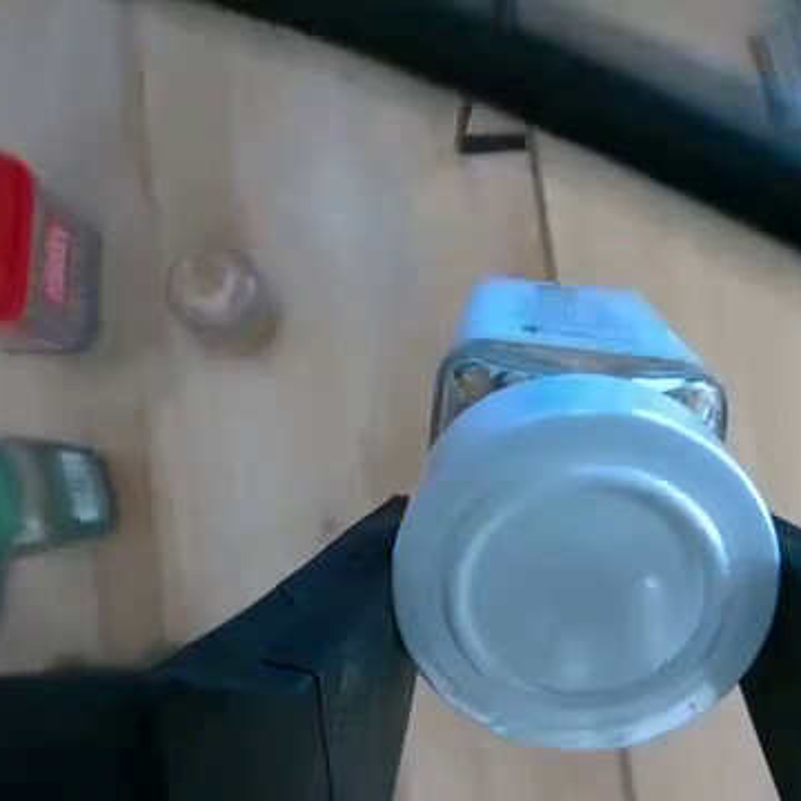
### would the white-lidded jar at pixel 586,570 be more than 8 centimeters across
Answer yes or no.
no

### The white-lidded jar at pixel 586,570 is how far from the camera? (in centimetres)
roughly 8.1 centimeters

